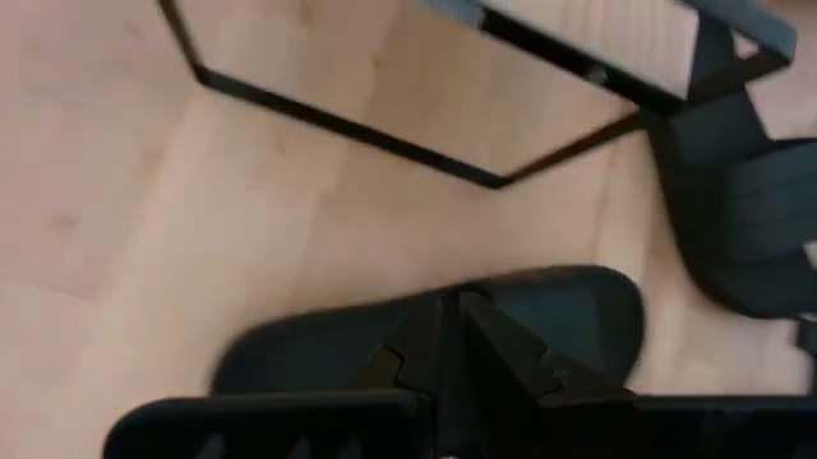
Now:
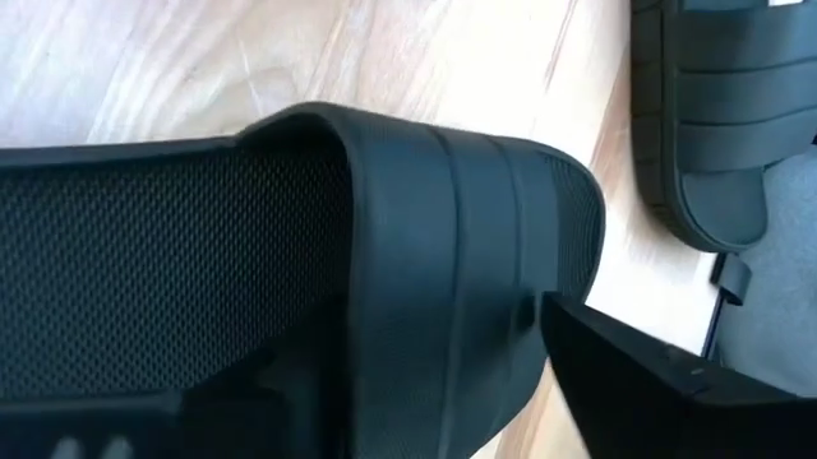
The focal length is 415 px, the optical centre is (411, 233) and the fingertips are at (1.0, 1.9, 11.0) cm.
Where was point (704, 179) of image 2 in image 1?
[742, 267]
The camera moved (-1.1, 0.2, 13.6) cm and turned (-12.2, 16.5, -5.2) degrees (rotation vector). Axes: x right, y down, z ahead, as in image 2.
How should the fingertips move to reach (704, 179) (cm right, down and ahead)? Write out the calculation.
Match in image 1: (742, 267)
Lens distortion: small
Without the rotation = (742, 267) rotated by (12.2, -16.5, 5.2) degrees = (579, 200)
Disparity in x = 579 - 704 = -125 px
Pixels from centre = 579 - 411 = 168 px
Depth = (focal length × move right - pixels from centre × move ahead) / disparity = (415 × (-1.1) - 168 × 13.6) / (-125) = (-456.5 - 2284.8) / (-125) = -2741.3 / (-125) = 21.9 cm
Right of the camera = (x - centre x) × depth / focal length = (704 - 411) × 21.9 / 415 = 15.5 cm
Down from the camera = (y - centre y) × depth / focal length = (179 - 233) × 21.9 / 415 = -2.8 cm
From the fingertips = (right, down, depth) - fingertips = (15.5, -2.8, 21.9) - (1.0, 1.9, 11.0) = (14.5, -4.7, 10.9) cm
Between the fingers? no
